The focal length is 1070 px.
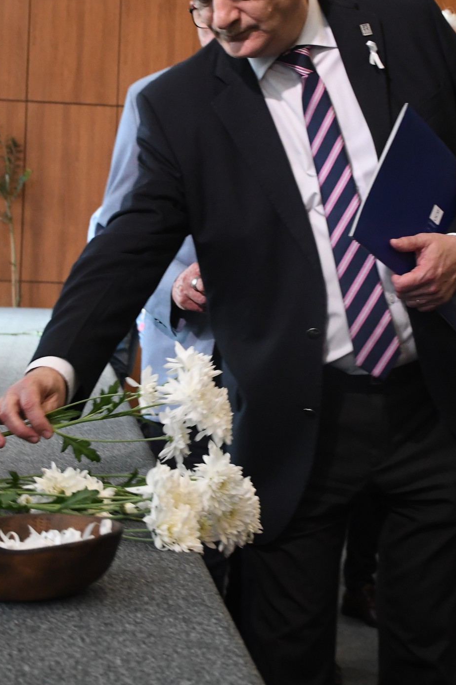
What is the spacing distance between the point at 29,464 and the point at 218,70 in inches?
26.5

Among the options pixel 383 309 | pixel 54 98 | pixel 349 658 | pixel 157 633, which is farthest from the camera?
pixel 54 98

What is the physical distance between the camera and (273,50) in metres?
1.59

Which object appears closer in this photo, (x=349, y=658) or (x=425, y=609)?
(x=425, y=609)

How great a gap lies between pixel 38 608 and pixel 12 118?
263 inches

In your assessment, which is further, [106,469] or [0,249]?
[0,249]

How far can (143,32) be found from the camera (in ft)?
24.0

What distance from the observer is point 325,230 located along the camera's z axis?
5.29ft

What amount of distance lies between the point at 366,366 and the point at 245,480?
0.55 meters

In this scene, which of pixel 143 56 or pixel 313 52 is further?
pixel 143 56

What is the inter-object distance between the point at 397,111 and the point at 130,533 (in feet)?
2.55

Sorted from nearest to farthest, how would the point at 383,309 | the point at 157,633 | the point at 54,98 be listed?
the point at 157,633
the point at 383,309
the point at 54,98

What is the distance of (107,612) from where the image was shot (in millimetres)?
996

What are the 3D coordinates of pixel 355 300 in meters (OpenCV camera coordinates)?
(0.19, -0.06, 1.59)

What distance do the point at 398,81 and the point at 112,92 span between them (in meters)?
5.97

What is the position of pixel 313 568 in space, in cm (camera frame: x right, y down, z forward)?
(13, 35, 168)

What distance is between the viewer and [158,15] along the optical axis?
731 cm

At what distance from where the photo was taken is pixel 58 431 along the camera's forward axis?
1.25 metres

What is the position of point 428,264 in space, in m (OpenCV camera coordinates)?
(0.27, -0.11, 1.44)

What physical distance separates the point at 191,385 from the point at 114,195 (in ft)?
4.29

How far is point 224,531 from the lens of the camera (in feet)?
3.57

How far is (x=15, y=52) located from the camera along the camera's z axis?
7.24 m

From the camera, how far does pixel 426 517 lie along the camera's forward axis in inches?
65.2
